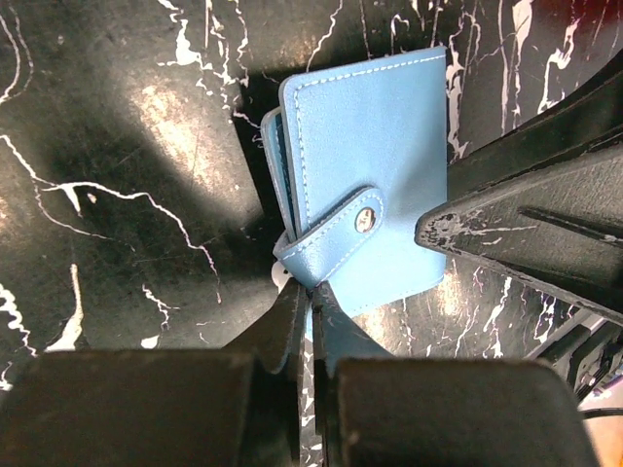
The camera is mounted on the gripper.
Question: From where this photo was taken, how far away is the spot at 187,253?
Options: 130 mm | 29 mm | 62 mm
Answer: 130 mm

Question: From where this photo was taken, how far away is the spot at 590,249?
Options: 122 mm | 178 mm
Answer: 122 mm

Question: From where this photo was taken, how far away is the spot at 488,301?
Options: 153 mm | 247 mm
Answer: 247 mm

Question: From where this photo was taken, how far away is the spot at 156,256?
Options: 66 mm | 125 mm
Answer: 125 mm

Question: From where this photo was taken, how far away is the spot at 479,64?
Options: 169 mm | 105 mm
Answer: 169 mm

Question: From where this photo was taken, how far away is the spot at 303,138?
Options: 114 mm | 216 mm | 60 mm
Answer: 114 mm

